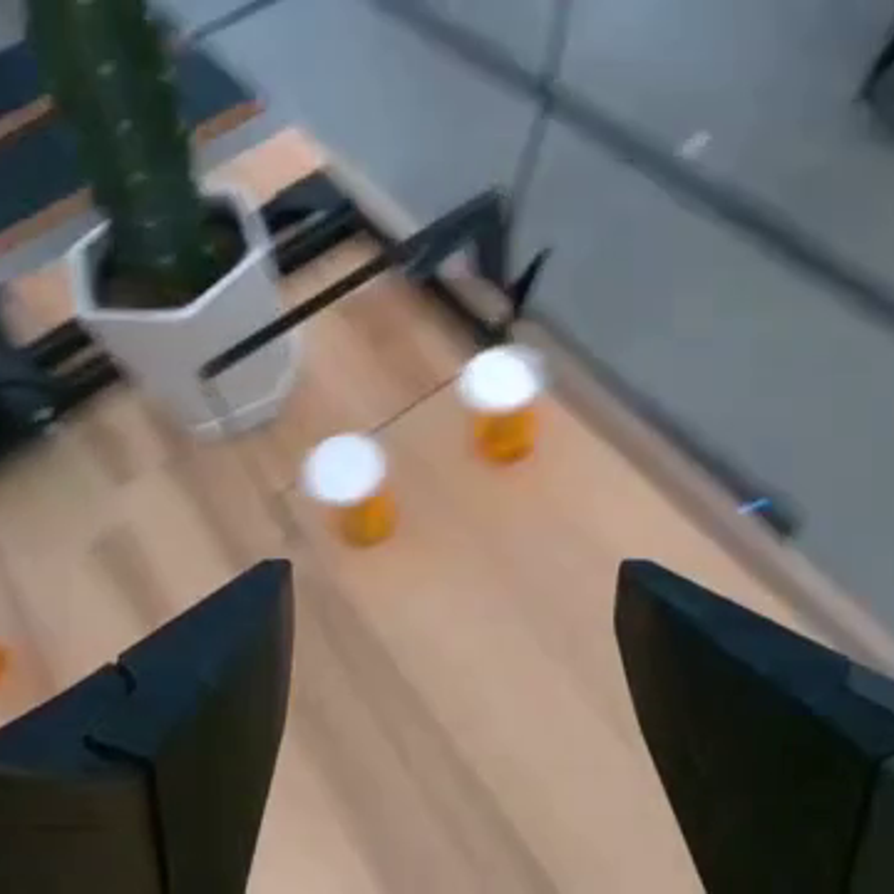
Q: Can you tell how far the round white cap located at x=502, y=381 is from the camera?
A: Somewhere near 47.6 cm.
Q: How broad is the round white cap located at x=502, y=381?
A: 4.6 cm or so.
